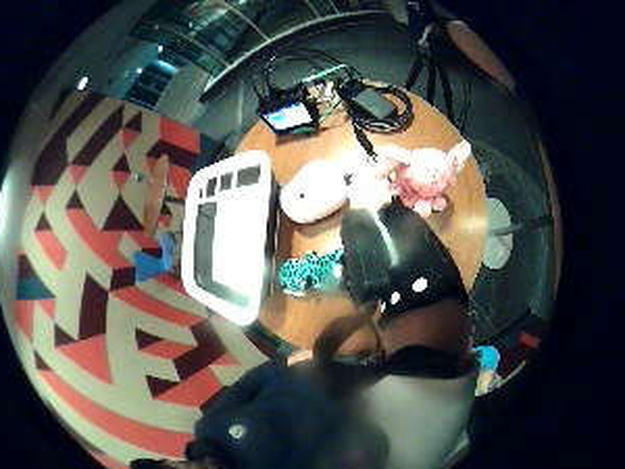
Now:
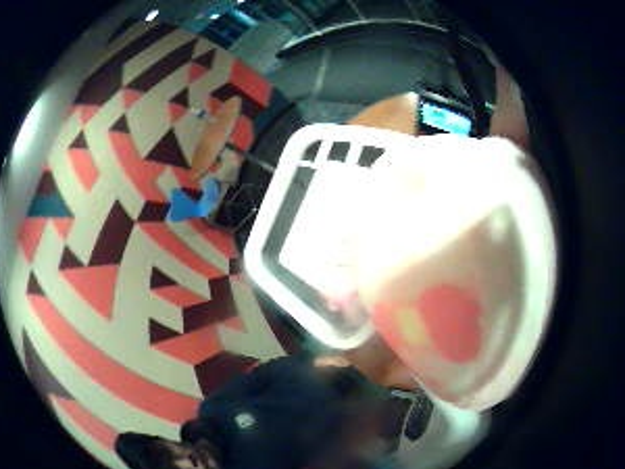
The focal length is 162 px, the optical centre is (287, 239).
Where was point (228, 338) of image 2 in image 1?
[224, 375]
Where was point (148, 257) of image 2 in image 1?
[129, 321]
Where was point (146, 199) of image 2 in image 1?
[113, 267]
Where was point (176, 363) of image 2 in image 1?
[182, 409]
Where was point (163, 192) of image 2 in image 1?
[126, 257]
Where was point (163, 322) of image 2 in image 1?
[159, 375]
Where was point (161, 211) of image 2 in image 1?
[129, 275]
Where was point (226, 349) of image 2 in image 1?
[225, 384]
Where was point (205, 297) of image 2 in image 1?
[190, 344]
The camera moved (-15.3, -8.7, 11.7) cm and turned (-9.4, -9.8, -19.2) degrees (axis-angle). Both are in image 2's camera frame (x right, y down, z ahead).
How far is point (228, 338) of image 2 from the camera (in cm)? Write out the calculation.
Match in image 1: (224, 375)
Lens distortion: too large to triangulate
Estimated depth: about 117.8 cm
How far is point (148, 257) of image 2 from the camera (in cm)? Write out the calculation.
Match in image 1: (129, 321)
Lens distortion: too large to triangulate
Estimated depth: about 126.9 cm
